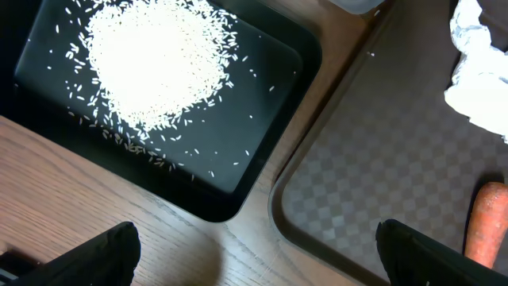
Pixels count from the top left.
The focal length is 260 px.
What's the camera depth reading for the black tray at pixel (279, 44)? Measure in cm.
24.7
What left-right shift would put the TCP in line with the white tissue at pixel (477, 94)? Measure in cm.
21.1 to the right
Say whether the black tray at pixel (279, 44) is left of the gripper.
No
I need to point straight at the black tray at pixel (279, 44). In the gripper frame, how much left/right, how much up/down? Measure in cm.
2.3 to the right / 4.9 up
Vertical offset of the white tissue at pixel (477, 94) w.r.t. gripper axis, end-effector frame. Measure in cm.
0.7 up
